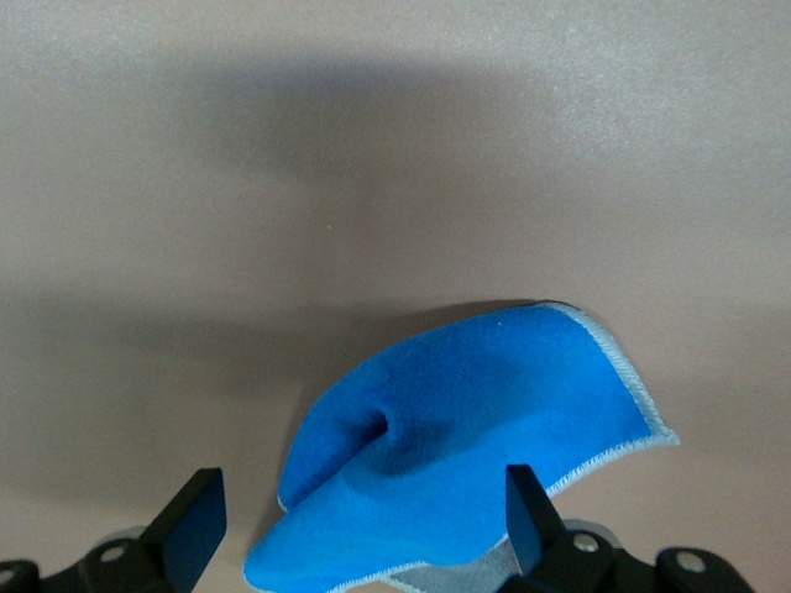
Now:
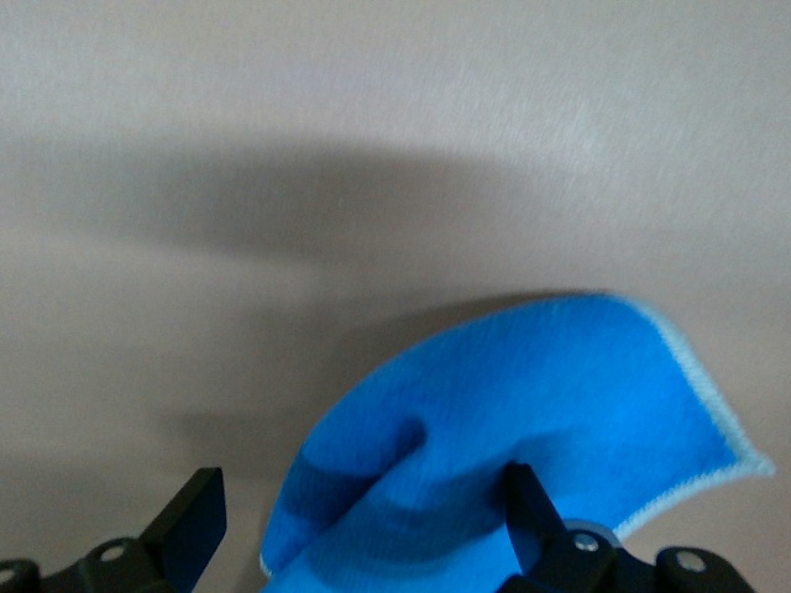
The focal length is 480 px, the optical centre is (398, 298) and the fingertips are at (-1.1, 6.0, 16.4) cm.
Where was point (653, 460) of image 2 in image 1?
[588, 430]
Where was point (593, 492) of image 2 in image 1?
[539, 455]
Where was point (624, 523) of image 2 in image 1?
[564, 478]
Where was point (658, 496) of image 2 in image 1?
[592, 457]
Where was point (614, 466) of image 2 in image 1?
[557, 435]
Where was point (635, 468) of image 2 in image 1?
[574, 437]
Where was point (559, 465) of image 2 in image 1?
[509, 437]
